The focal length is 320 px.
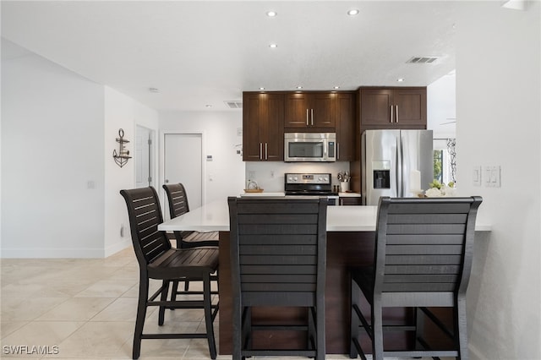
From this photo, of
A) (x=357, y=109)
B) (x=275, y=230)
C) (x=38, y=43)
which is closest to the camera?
(x=275, y=230)

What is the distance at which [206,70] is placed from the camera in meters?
3.71

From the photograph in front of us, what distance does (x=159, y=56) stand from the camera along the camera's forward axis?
128 inches

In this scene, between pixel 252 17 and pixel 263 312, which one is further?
pixel 252 17

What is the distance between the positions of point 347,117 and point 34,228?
4.60 m

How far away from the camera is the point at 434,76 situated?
3994mm

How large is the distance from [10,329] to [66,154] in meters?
2.60

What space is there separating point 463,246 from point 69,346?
240 centimetres

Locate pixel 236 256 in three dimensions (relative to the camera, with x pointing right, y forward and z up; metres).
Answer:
(-0.16, 1.48, -0.35)

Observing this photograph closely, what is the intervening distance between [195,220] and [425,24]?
234 cm

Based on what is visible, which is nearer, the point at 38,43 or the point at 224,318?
the point at 224,318

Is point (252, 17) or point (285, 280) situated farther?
point (252, 17)

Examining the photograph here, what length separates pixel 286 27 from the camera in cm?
259

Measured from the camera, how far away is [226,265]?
1858 millimetres

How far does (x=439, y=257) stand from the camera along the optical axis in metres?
1.43

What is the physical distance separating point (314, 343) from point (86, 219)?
375 centimetres

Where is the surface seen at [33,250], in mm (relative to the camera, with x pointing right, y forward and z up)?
(-3208, 4352, -955)

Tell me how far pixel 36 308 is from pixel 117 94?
304 centimetres

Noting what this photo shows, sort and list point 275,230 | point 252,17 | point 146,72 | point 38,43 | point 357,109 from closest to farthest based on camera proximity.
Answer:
point 275,230, point 252,17, point 38,43, point 146,72, point 357,109

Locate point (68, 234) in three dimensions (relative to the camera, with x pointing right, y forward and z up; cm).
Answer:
(-273, 435, -74)

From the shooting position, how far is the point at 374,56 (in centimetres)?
327

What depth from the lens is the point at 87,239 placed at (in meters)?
4.34

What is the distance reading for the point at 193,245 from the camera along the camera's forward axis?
2.58 m
